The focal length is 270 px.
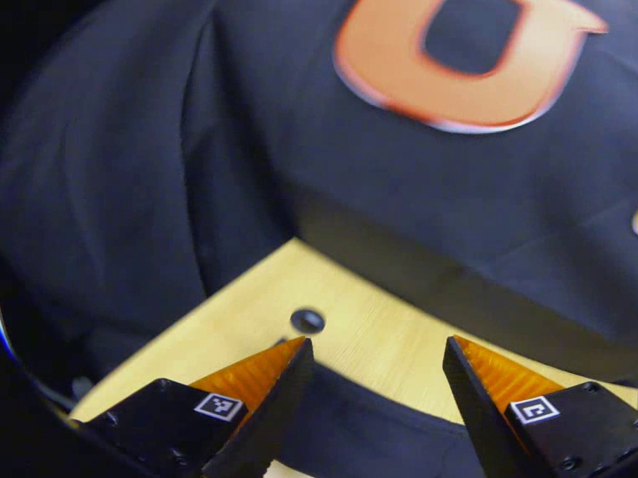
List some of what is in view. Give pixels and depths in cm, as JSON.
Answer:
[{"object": "light wooden table", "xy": [372, 342], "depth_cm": 39.8}]

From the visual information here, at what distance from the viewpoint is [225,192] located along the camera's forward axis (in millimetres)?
530

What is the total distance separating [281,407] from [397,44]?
0.38m

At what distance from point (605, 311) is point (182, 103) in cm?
80.1

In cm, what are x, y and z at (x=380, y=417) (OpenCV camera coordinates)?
(6.3, 27.5, 28.2)

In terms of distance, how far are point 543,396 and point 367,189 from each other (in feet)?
1.07

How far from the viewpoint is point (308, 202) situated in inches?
16.93

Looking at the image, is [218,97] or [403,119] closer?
[403,119]

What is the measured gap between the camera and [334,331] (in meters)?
0.41

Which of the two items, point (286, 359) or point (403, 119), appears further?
point (403, 119)

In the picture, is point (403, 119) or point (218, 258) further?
point (218, 258)

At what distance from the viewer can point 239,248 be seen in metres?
0.62

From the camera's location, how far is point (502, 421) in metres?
0.05

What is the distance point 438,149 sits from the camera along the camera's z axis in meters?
0.27

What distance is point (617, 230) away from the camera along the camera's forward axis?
0.16 metres

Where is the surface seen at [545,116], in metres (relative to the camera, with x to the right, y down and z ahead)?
(0.224, -0.151, 0.177)

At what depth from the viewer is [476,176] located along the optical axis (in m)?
0.26

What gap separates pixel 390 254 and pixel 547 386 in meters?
0.34
